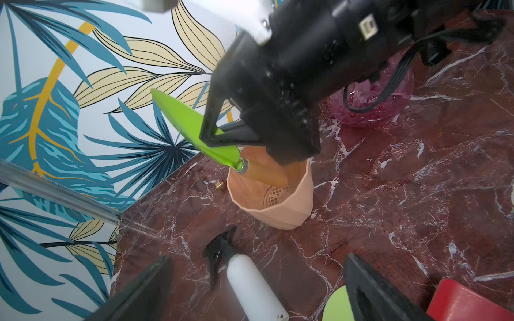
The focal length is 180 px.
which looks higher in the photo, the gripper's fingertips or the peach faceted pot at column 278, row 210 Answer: the peach faceted pot at column 278, row 210
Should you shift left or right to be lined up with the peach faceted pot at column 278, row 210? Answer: right
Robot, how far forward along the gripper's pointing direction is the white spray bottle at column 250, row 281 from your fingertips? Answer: 10.5 centimetres
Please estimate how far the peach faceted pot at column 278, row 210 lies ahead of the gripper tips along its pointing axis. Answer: 12.5 centimetres
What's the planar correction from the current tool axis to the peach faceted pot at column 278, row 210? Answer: 2.9 centimetres right, 7.9 centimetres down
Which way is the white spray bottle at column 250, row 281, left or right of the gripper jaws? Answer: left
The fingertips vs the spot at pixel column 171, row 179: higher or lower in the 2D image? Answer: lower
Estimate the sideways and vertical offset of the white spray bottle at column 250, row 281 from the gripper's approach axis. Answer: 1.0 centimetres left, 19.3 centimetres down
